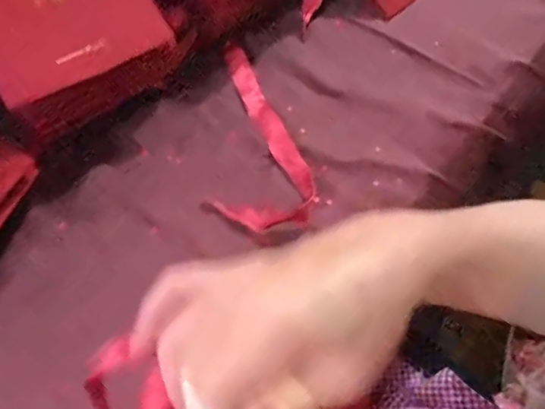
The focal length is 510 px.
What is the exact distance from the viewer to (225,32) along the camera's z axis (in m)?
0.49

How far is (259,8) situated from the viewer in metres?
0.49

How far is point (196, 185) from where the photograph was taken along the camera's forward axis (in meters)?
0.42

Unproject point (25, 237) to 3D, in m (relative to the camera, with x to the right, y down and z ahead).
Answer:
(-0.199, 0.027, 0.407)

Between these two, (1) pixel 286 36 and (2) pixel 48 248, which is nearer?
(2) pixel 48 248

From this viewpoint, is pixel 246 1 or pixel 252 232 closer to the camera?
pixel 252 232

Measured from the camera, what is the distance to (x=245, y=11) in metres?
0.49

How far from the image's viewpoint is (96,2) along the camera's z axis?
42.0 centimetres

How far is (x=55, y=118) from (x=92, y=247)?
4.77 inches

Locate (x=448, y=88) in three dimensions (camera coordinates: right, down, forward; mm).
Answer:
(165, -109, 474)

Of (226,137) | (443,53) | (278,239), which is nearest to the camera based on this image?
(278,239)

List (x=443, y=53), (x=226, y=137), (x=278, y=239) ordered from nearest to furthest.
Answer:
(x=278, y=239) → (x=226, y=137) → (x=443, y=53)

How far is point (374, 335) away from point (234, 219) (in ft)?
0.74

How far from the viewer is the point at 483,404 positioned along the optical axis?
462 millimetres

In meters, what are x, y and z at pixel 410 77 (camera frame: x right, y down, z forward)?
(0.131, -0.120, 0.481)

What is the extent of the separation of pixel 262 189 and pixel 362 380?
0.25 m

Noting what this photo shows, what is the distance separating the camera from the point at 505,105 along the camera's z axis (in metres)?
0.48

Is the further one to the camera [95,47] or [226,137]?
[226,137]

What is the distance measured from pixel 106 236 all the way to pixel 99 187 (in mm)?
44

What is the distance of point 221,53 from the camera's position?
487 millimetres

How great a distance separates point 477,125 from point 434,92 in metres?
0.05

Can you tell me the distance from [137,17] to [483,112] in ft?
1.05

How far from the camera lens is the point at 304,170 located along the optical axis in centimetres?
42.6
